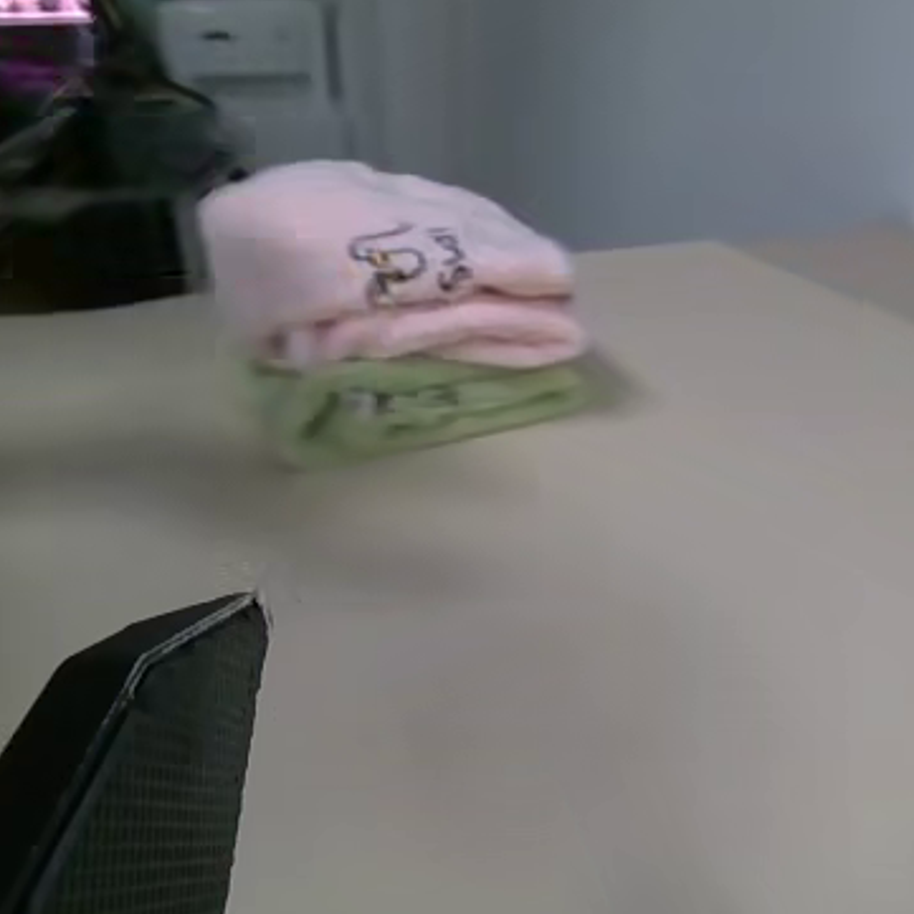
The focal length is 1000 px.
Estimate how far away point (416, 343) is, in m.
0.467
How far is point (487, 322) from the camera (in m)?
0.478
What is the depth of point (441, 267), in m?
0.458
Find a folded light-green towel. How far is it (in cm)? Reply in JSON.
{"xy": [408, 403], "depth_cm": 46.8}
